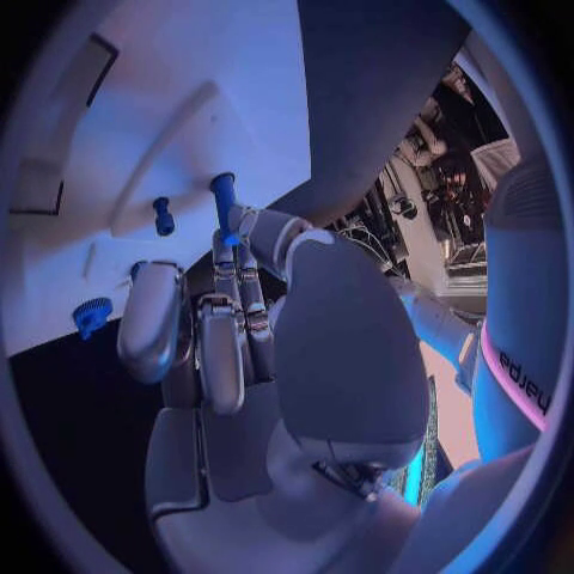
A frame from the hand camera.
(1) In the actual world, the spot at (213, 214) is how far from the spot at (236, 126)? Reply in plain English.
Solution: About 8.9 cm.
(2) How far into the scene is the spot at (312, 164), counting from the camera? Reply in plain English.
Solution: About 17.8 cm.
(3) Is it the case that the spot at (350, 120) lies farther from the camera than the spot at (319, 168)? (Y/N)
Solution: N
